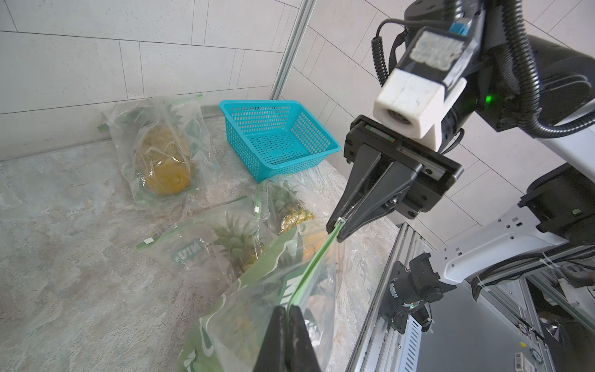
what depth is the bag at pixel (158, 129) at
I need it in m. ~0.399 m
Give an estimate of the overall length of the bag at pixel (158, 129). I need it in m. ~0.263 m
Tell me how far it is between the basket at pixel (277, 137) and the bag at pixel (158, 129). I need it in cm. ~43.8 cm
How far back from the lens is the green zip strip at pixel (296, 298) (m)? ~0.098 m
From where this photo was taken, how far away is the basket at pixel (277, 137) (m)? ~0.776 m
